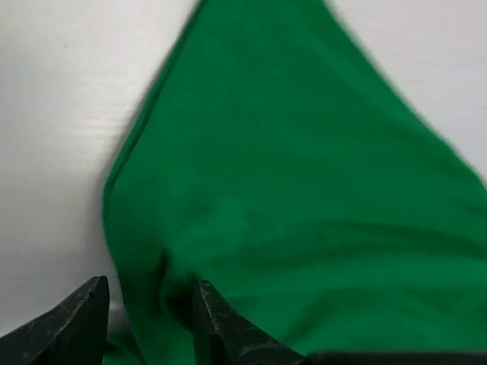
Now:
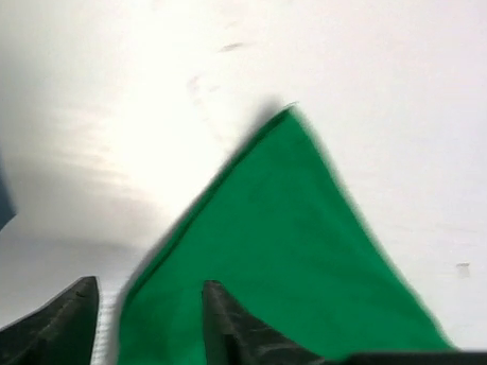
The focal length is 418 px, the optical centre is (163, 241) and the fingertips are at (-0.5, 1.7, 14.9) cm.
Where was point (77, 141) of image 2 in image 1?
out of view
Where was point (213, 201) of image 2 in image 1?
[183, 56]
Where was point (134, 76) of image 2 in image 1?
out of view
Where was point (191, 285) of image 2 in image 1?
[176, 164]
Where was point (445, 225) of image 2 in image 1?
[481, 58]
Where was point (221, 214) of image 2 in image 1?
[195, 73]
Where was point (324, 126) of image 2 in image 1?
out of view
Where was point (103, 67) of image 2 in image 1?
out of view
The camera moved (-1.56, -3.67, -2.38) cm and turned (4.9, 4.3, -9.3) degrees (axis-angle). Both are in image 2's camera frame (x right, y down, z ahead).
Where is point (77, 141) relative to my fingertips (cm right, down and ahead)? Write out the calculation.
In image 1: out of view, so can't triangulate
Estimated depth ≈ 16.0 cm
Right of the camera = (x - centre x) · depth / focal length = (77 - 163) · 16.0 / 418 = -3.3 cm
Down from the camera = (y - centre y) · depth / focal length = (141 - 241) · 16.0 / 418 = -3.8 cm
Offset = (right, down, depth) - fingertips = (-3.3, -3.8, 16.0) - (-0.5, 1.7, 14.9) = (-2.8, -5.5, 1.1) cm
Between the fingers? no
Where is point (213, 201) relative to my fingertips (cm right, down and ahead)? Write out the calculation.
In image 1: (183, 56)
Lens distortion: small
Corrected for the turn = (183, 56) rotated by (-4.9, -4.3, 9.3) degrees = (177, 101)
Shift in y = 101 - 201 = -100 px
Pixels from centre = 101 - 241 = -140 px
Depth = (focal length · move down - pixels from centre · move ahead) / shift = (418 · (-3.67) - (-140) · (-2.38)) / (-100) = (-1534.06 - 333.2) / (-100) = -1867.26 / (-100) = 18.7 cm
Right of the camera = (x - centre x) · depth / focal length = (213 - 163) · 18.7 / 418 = 2.2 cm
Down from the camera = (y - centre y) · depth / focal length = (201 - 241) · 18.7 / 418 = -1.8 cm
Offset = (right, down, depth) - fingertips = (2.2, -1.8, 18.7) - (-0.5, 1.7, 14.9) = (2.7, -3.5, 3.8) cm
Between the fingers? no
